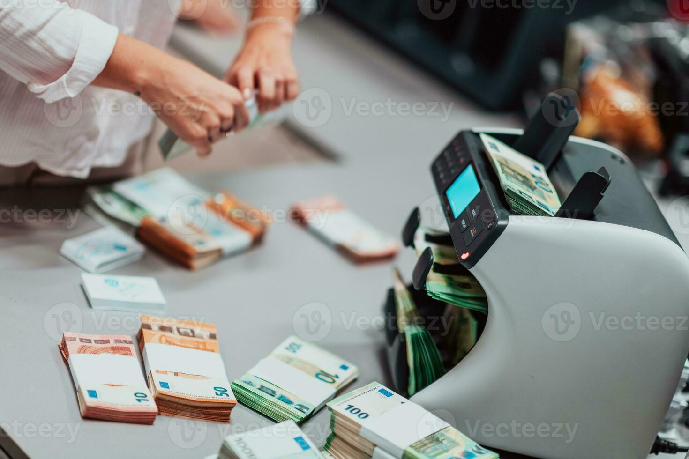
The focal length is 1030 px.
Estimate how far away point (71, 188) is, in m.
1.15
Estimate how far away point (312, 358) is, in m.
0.97
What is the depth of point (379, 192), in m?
1.32
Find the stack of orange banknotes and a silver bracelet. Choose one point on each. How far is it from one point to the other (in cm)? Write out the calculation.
Stack of orange banknotes: at (205, 230), depth ≈ 111.3 cm
Silver bracelet: at (271, 21), depth ≈ 117.9 cm
Offset across the image ≈ 24.8 cm
Depth offset = 117.9 − 111.3 = 6.6 cm
Total distance = √(offset across the image² + depth offset²) = √(24.8² + 6.6²) = 25.7 cm
